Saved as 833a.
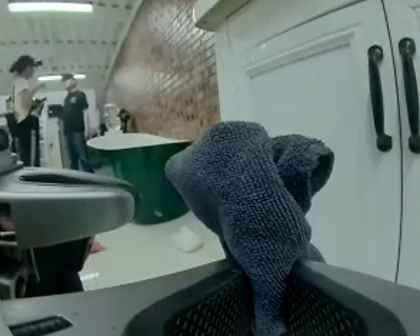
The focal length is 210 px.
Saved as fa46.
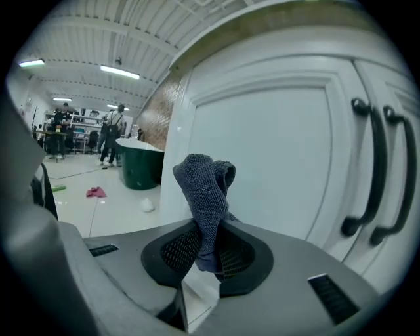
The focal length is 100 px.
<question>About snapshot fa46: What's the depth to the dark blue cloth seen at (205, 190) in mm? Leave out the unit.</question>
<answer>82</answer>
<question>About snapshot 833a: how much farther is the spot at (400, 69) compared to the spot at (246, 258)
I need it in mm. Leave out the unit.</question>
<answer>58</answer>
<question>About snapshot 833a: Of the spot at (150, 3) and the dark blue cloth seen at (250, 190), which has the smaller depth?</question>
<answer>dark blue cloth seen at (250, 190)</answer>
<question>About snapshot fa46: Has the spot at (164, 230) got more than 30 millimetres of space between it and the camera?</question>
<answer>Yes</answer>
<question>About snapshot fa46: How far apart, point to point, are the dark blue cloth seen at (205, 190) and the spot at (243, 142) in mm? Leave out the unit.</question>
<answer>71</answer>
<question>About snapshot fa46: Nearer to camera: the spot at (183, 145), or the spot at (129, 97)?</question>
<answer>spot at (183, 145)</answer>
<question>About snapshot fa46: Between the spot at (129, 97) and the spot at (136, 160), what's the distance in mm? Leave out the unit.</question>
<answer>4294</answer>
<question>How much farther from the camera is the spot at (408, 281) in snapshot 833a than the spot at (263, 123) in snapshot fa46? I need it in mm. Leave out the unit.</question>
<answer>74</answer>
